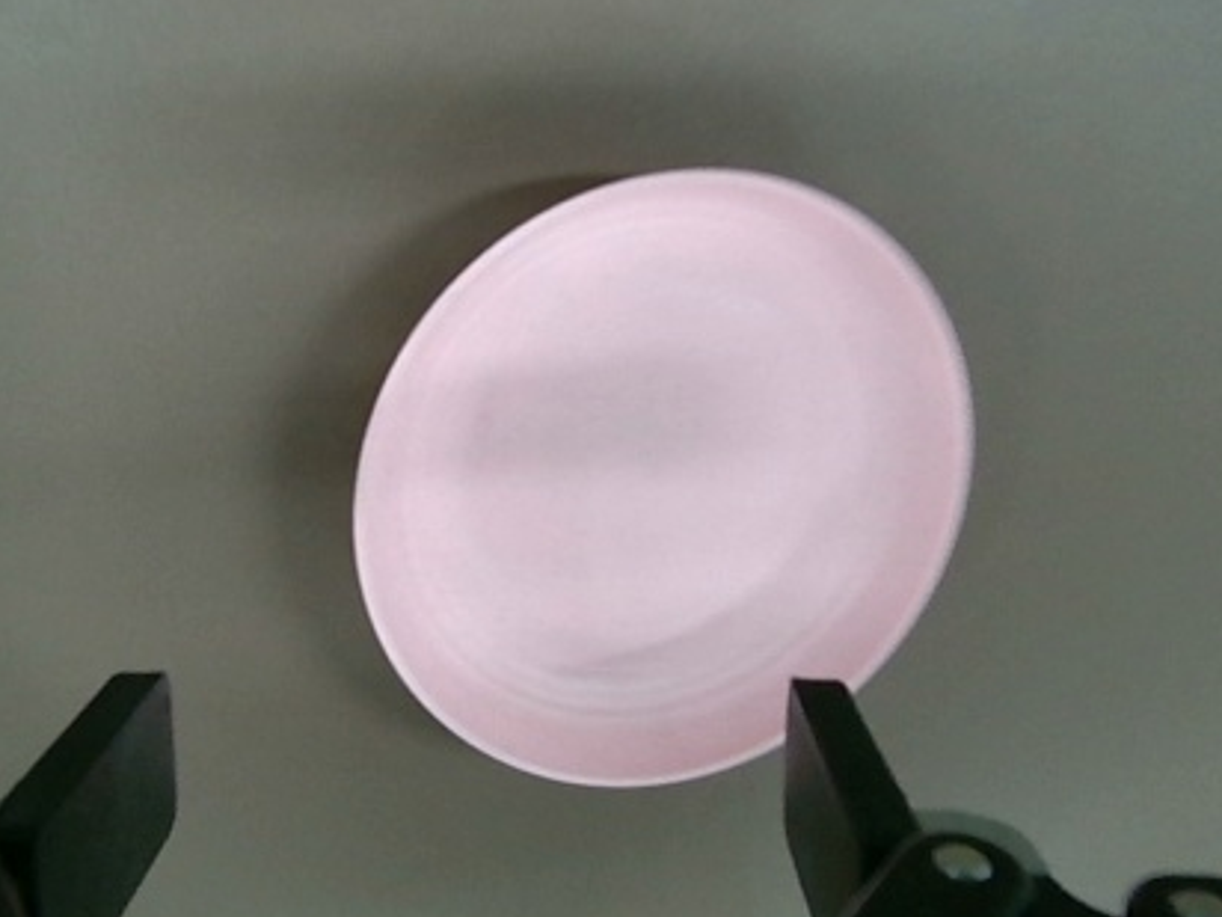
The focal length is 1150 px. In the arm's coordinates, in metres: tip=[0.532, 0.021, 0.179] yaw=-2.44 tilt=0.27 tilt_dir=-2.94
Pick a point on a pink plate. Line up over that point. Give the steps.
Pink plate: pixel (662, 476)
Spot straight below the gripper: (370, 423)
Error right in the image ≈ 0.094 m
Error up in the image ≈ -0.033 m
Image right, in the arm's axes = (cos(yaw), sin(yaw)) = (cos(-2.44), sin(-2.44)) = (-0.764, -0.645)
Image up, in the arm's axes = (-sin(yaw), cos(yaw)) = (0.645, -0.764)
Move = error right × image right + error up × image up = 0.094 × (-0.764, -0.645) + (-0.033) × (0.645, -0.764) = (-0.093, -0.035) m
Goal = tip + move = (0.532, 0.021) + (-0.093, -0.035) = (0.439, -0.014) m
Distance to move = √((-0.093)² + (-0.035)²) = 0.099 m
Already lined up (within 0.02 m)? 0.099 ≥ 0.02, so no
